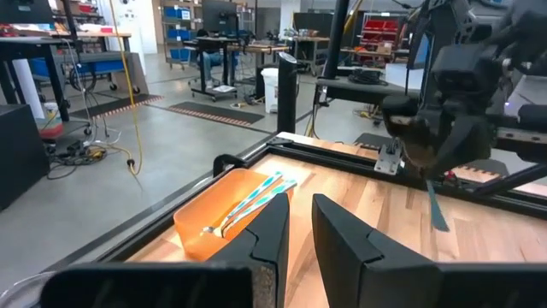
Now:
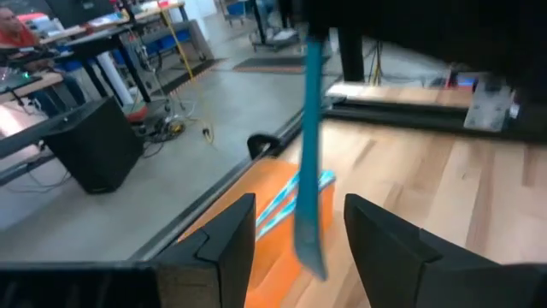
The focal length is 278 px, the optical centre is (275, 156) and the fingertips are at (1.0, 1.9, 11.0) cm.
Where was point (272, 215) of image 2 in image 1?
[247, 206]
